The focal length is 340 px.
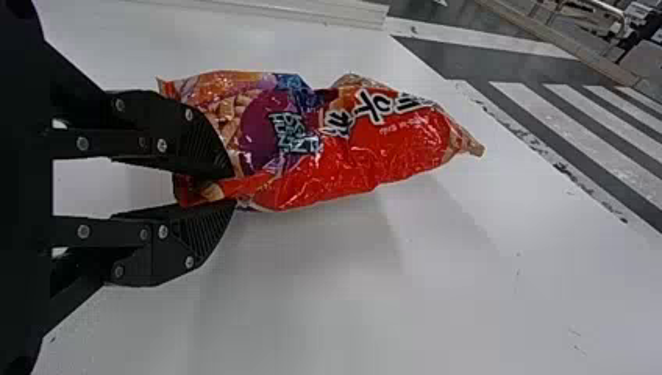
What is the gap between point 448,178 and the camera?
34.8 centimetres

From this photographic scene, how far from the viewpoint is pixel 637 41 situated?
535.7cm

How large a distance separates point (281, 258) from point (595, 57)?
263.19 inches

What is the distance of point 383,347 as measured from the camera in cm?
20.0

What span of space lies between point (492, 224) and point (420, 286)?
0.12 m

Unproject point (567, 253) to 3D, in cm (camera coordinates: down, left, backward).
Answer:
(6.3, -21.6, -31.4)

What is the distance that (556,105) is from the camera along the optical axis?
320.8cm

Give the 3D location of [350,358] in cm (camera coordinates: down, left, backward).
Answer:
(9.9, -0.8, -19.3)

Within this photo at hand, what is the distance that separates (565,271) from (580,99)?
420.5cm

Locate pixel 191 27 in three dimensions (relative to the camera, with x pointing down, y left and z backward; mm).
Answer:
(-206, 188, -436)

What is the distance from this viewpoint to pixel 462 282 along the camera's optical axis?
0.25 m

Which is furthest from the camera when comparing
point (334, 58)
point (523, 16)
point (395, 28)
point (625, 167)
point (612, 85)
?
point (523, 16)

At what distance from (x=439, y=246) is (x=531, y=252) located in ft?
0.31

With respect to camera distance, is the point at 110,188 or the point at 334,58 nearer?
the point at 110,188

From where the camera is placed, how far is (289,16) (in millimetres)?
558

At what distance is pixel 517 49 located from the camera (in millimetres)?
4499

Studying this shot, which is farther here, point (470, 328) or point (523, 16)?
point (523, 16)

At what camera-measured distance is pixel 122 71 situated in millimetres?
328

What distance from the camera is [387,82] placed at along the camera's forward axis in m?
0.48

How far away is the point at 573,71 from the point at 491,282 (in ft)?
18.16

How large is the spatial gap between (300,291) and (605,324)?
0.791ft

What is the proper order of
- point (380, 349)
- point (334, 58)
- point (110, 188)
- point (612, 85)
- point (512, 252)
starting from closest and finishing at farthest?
point (380, 349)
point (110, 188)
point (512, 252)
point (334, 58)
point (612, 85)

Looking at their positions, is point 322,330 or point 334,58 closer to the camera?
point 322,330
